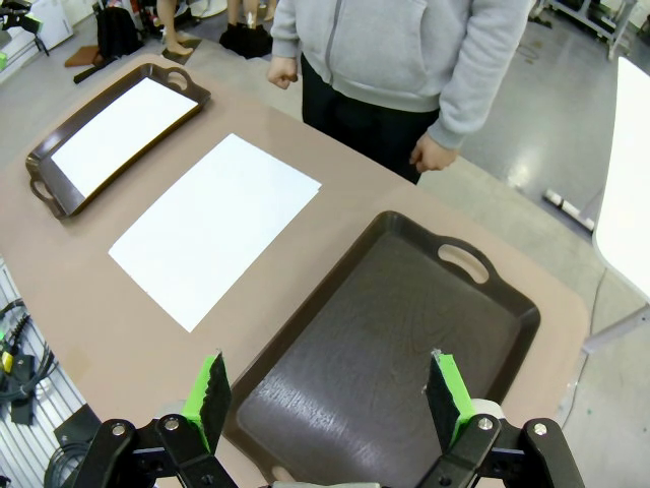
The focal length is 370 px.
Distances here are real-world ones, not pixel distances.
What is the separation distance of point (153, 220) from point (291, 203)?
209 millimetres

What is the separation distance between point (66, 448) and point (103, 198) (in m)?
0.394

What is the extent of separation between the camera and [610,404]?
3.389 ft

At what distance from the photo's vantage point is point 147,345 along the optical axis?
16.73 inches

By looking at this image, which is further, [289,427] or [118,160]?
[118,160]

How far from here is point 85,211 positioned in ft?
1.725

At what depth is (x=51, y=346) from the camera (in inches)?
16.37

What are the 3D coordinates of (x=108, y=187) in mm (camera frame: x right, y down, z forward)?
(-349, -113, 547)

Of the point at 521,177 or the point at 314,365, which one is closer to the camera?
the point at 314,365

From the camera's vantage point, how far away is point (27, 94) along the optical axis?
2.048 m

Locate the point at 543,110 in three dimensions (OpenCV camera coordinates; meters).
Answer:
(1.321, -0.842, 1.756)

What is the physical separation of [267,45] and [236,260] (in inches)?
74.54

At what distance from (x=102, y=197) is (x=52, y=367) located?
0.943ft

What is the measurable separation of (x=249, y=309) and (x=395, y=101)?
42.0 centimetres

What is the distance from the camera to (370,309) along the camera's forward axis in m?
0.455

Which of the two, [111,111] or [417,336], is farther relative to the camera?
[111,111]

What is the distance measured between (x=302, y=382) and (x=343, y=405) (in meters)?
0.056

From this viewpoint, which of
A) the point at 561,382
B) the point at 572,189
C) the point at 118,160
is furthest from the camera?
the point at 572,189

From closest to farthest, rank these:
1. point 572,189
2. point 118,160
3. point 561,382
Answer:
point 561,382, point 118,160, point 572,189

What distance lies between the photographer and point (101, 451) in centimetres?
7.5

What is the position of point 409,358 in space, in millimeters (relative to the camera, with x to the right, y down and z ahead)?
(112, 123, 423)

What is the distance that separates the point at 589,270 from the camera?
50.81 inches

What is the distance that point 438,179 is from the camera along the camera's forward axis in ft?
5.157
